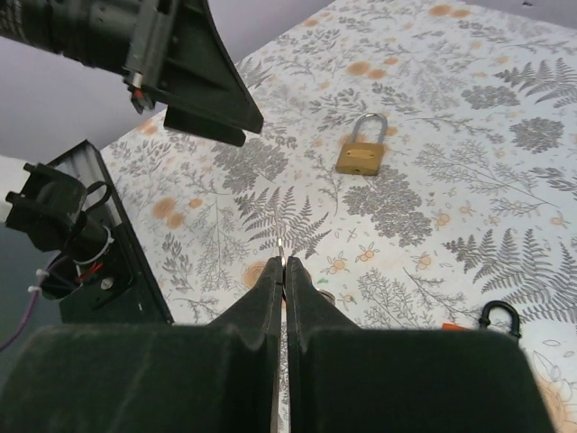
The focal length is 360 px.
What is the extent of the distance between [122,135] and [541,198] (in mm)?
753

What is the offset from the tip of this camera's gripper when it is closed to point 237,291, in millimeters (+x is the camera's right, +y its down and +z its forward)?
(-60, 67, 277)

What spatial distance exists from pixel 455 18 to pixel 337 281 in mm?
536

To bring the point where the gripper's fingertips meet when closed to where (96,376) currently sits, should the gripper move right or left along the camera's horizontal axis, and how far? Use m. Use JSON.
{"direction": "left", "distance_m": 0.016}

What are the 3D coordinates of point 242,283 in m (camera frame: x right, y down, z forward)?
(-0.057, 0.077, 0.431)

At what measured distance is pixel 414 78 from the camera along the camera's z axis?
55.8 centimetres

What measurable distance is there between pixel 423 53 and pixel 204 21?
47.7 centimetres

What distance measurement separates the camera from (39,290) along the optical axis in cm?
52.2

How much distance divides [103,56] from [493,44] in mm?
568

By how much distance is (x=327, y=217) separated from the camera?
45.1 centimetres

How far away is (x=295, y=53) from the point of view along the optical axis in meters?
0.700

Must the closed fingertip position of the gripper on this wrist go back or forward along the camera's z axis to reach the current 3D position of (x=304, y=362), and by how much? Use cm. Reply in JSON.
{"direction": "back", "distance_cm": 10.6}

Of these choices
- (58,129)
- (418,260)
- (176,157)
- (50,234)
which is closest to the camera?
(418,260)

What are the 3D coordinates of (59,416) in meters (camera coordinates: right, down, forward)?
(-0.019, 0.017, 0.030)

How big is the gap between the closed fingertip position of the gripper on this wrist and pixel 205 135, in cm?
22.8

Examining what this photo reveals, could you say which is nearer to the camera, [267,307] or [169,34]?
[267,307]

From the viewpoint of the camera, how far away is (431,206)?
418 millimetres

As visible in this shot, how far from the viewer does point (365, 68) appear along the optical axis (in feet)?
1.997

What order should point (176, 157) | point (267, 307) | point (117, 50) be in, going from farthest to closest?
point (176, 157) > point (117, 50) > point (267, 307)

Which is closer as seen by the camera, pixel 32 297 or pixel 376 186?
pixel 376 186

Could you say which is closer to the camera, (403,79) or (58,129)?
(403,79)

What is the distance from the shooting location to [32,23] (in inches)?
9.43

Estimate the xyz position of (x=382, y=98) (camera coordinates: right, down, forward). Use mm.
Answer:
(147, -190, 552)

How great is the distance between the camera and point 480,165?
432 millimetres

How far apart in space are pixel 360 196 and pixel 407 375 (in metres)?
0.435

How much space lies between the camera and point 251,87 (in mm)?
677

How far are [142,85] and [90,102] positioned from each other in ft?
1.876
